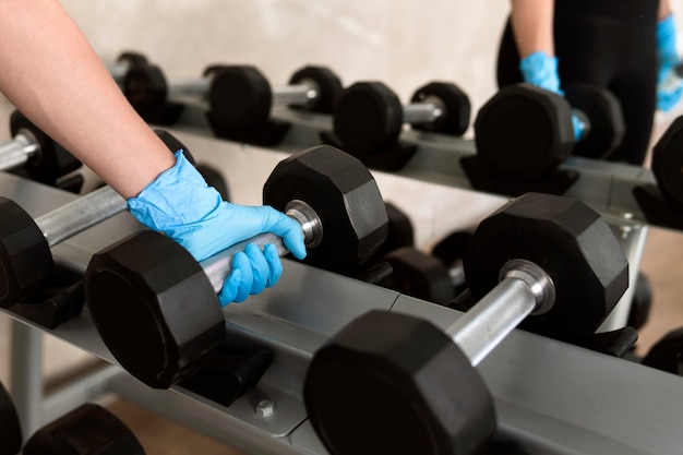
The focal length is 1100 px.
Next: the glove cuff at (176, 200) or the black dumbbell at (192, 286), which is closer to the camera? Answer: The black dumbbell.
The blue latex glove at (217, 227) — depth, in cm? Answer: 111.7 centimetres.
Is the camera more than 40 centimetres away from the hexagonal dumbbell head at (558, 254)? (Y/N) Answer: Y.
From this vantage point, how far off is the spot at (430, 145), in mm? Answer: 1632 millimetres.
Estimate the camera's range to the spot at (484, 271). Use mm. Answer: 1062 millimetres.
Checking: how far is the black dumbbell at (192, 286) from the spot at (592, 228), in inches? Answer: 14.4 inches.
